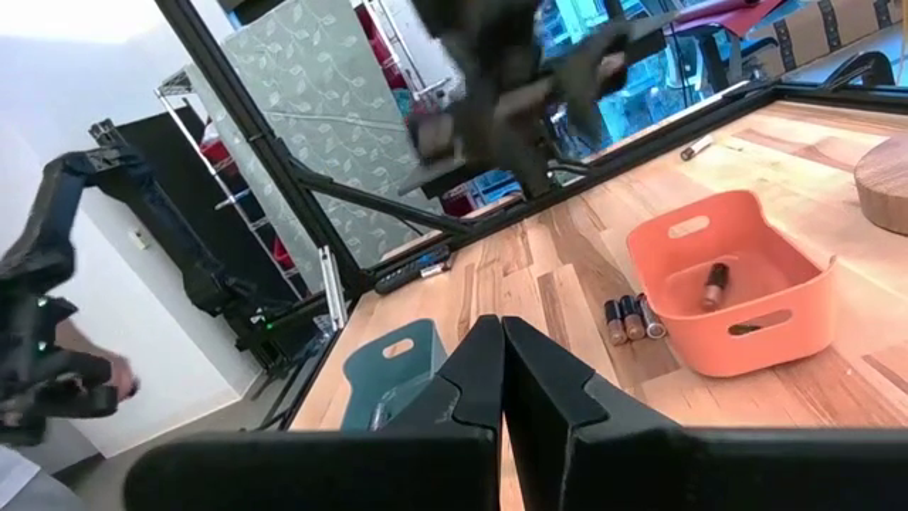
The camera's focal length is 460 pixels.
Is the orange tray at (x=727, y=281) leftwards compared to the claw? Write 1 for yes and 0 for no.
0
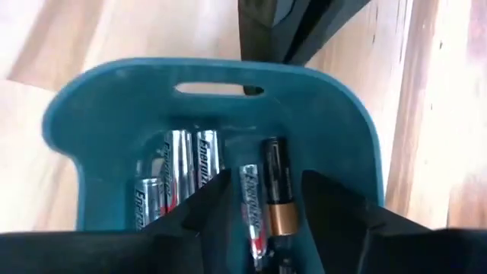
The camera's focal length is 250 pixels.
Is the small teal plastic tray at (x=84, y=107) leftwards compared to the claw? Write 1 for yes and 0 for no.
1
